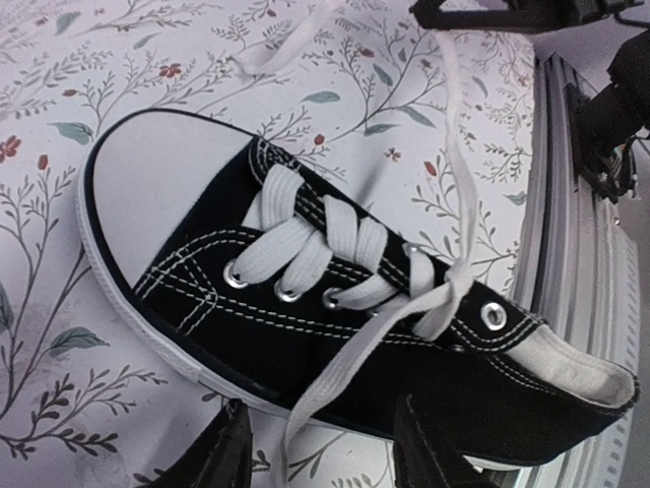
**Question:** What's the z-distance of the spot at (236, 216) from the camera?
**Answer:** About 106 millimeters

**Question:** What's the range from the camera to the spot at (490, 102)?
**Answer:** About 261 millimeters

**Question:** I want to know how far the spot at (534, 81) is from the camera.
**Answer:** About 340 millimeters

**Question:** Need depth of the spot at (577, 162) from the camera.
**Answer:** About 271 millimeters

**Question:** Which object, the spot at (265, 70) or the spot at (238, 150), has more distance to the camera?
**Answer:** The spot at (265, 70)

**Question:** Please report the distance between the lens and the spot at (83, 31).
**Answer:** About 170 millimeters

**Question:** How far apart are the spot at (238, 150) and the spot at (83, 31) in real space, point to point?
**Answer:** About 185 millimeters

